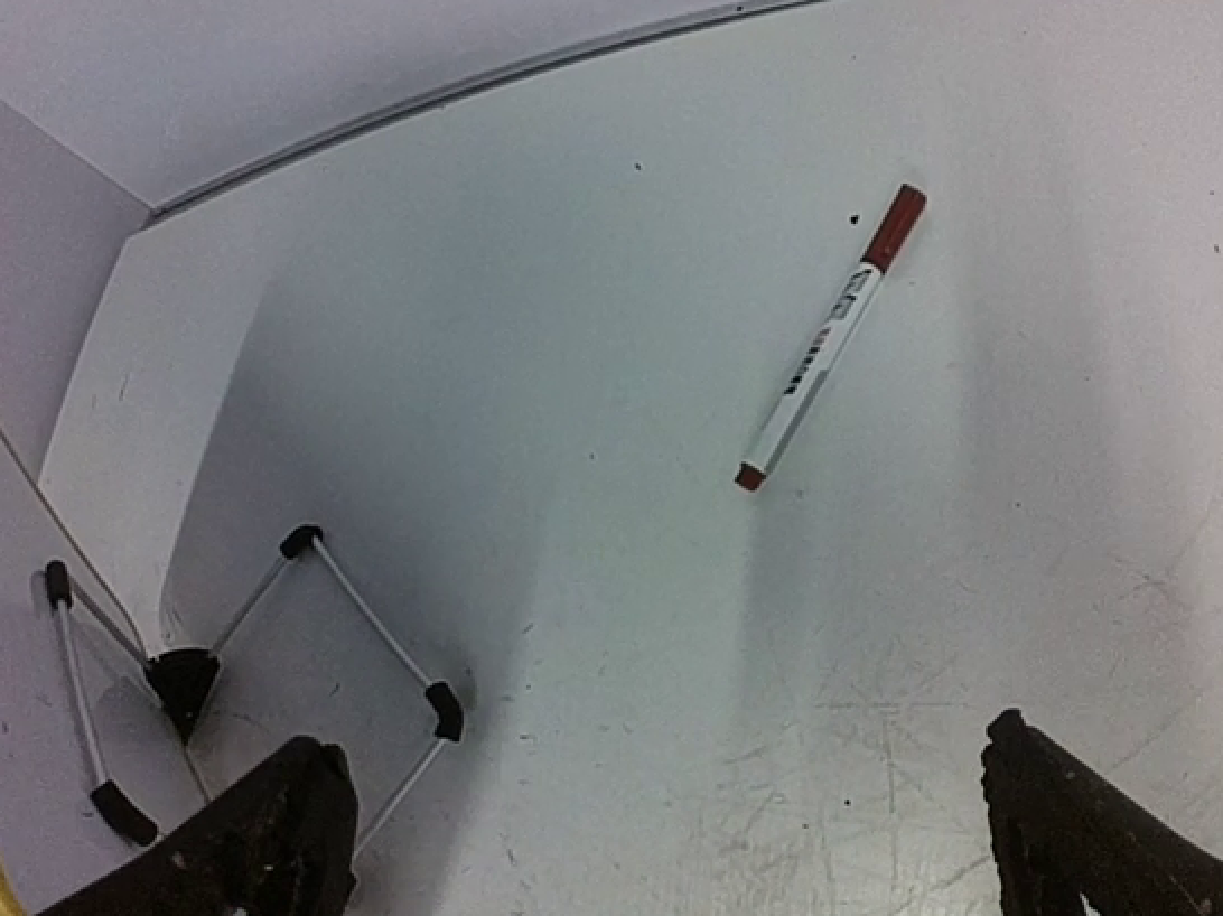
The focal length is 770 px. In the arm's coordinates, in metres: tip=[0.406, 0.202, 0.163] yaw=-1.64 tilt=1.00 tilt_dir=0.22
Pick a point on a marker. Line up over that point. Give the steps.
Marker: pixel (827, 341)
Spot straight below the gripper: (873, 766)
Offset right in the picture ≈ -0.001 m
Offset up in the picture ≈ 0.157 m
Picture right, in the arm's axes = (cos(yaw), sin(yaw)) = (cos(-1.64), sin(-1.64)) = (-0.069, -0.998)
Picture up, in the arm's axes = (-sin(yaw), cos(yaw)) = (0.998, -0.069)
Move = offset right × picture right + offset up × picture up = -0.001 × (-0.069, -0.998) + 0.157 × (0.998, -0.069) = (0.157, -0.010) m
New position = tip + move = (0.406, 0.202) + (0.157, -0.010) = (0.563, 0.192) m
Length of the move = √(0.157² + (-0.010)²) = 0.157 m
Already lined up (within 0.02 m)? 0.157 ≥ 0.02, so no
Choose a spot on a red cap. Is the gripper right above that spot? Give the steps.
Red cap: pixel (908, 207)
Spot straight below the gripper: (873, 766)
Offset right in the picture ≈ 0.042 m
Offset up in the picture ≈ 0.208 m
Picture right, in the arm's axes = (cos(yaw), sin(yaw)) = (cos(-1.64), sin(-1.64)) = (-0.069, -0.998)
Picture up, in the arm's axes = (-sin(yaw), cos(yaw)) = (0.998, -0.069)
Move = offset right × picture right + offset up × picture up = 0.042 × (-0.069, -0.998) + 0.208 × (0.998, -0.069) = (0.205, -0.056) m
New position = tip + move = (0.406, 0.202) + (0.205, -0.056) = (0.611, 0.146) m
Length of the move = √(0.205² + (-0.056)²) = 0.213 m
Lined up (within 0.02 m)? 0.213 ≥ 0.02, so no
